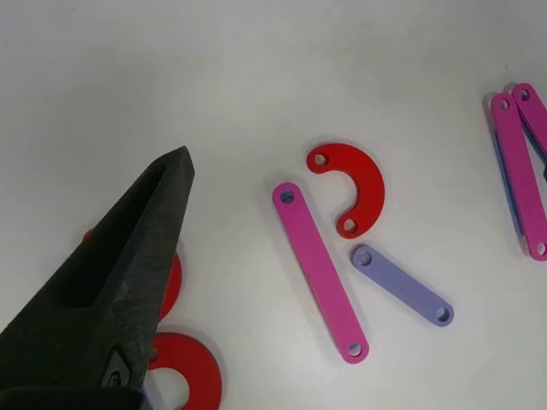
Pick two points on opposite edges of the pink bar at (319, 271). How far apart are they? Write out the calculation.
Physical size ≈ 13.0 cm
Edge pixels: (281, 185), (359, 361)
Size in pixels = sqrt((359 - 281)^2 + (361 - 185)^2) = 193 px
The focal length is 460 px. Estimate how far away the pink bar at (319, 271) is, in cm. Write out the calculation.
Distance = focal length * physical size / size in pixels = 460 * 13.0 / 193 = 31.0 cm
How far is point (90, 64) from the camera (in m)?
0.298
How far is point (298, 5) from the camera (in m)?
0.330
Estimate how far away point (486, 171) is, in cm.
34.8
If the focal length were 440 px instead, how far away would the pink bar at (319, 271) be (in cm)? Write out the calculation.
Distance = focal length * physical size / size in pixels = 440 * 13.0 / 193 = 29.6 cm
